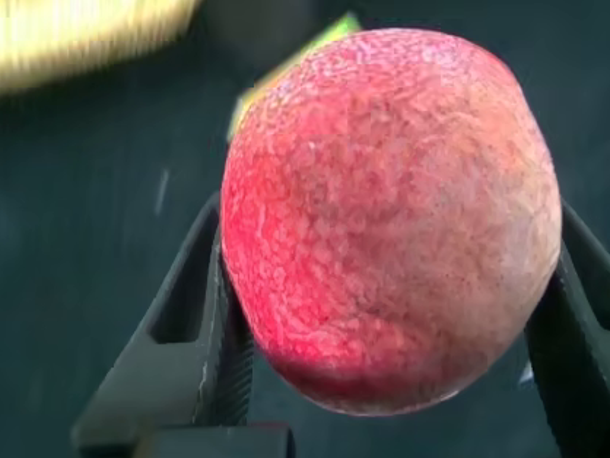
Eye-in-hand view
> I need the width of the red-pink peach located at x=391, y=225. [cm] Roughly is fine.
5
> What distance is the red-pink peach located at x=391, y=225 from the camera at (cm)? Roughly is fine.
6
